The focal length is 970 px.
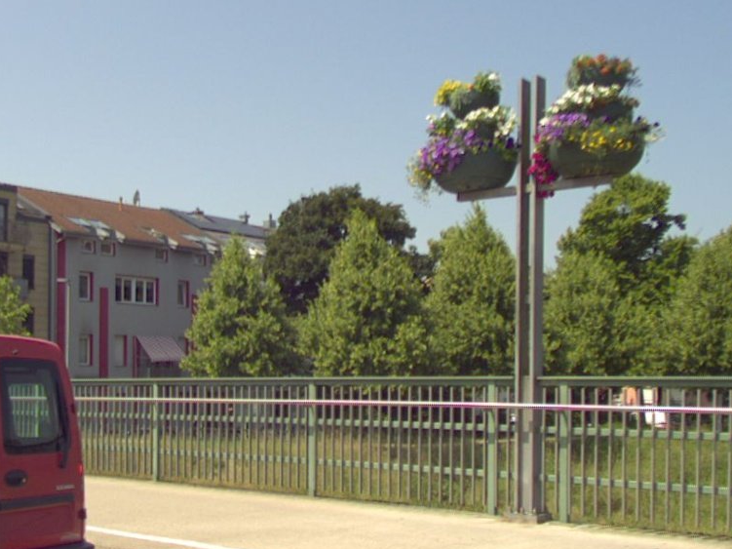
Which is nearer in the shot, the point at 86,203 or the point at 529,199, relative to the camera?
the point at 529,199

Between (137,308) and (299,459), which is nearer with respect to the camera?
(299,459)

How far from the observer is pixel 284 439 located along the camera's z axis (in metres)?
10.8

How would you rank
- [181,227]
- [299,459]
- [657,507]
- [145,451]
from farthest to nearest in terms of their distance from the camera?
[181,227] > [299,459] > [657,507] > [145,451]

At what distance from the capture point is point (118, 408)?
5.42 m

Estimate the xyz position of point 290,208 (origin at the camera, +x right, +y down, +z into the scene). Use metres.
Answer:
(-4.10, -3.49, 53.00)

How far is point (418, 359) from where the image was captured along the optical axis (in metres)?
33.6

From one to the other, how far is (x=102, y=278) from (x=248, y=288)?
16595mm

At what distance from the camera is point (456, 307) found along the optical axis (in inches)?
1627

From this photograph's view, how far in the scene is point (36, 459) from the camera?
4594mm

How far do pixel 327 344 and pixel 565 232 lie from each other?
26957 millimetres

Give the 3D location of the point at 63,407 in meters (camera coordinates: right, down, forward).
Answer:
(-1.87, 0.79, 5.81)

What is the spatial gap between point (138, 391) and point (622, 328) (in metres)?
41.5

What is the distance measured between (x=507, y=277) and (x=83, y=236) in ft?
75.9

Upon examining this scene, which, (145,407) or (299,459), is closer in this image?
(145,407)

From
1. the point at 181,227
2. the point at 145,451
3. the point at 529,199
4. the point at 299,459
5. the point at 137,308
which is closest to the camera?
the point at 145,451

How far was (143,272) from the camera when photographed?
181 feet

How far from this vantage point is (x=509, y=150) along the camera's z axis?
954 centimetres

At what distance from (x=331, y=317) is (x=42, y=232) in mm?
21800

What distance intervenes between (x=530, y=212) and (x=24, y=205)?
152 ft

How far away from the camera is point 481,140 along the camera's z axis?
31.1 feet

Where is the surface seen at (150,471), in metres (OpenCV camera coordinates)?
(-1.20, 1.07, 5.28)

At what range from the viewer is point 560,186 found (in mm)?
9254
